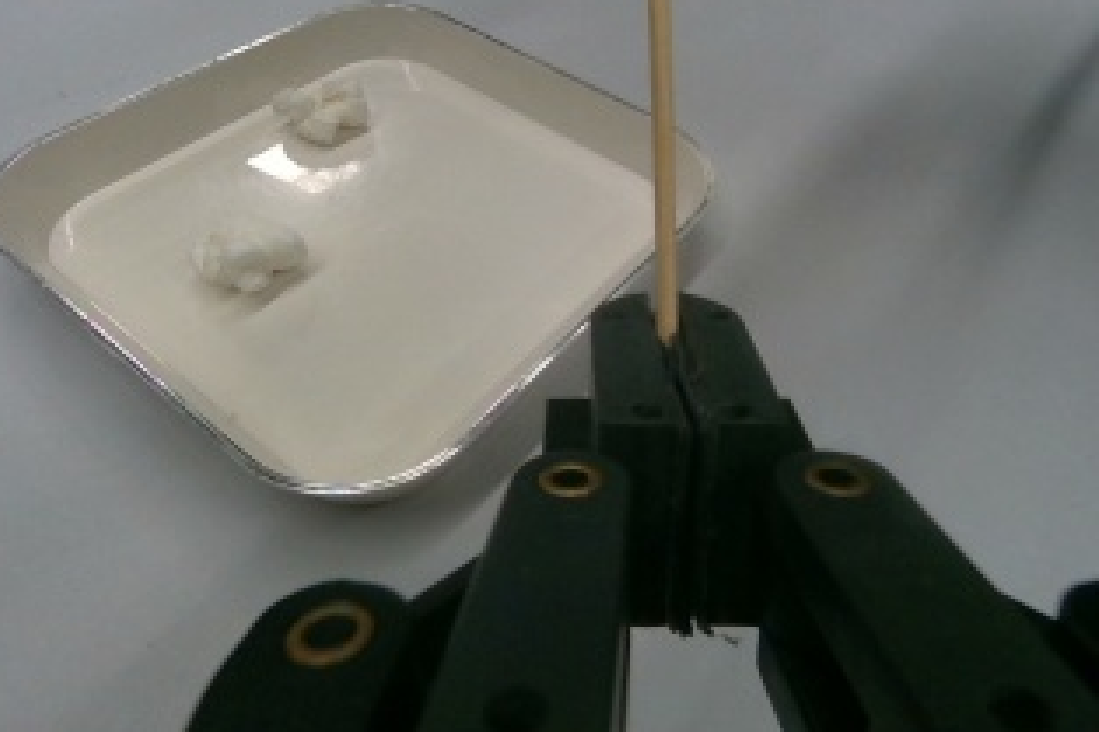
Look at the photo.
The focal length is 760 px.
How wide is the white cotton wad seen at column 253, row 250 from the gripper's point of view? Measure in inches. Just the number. 0.9
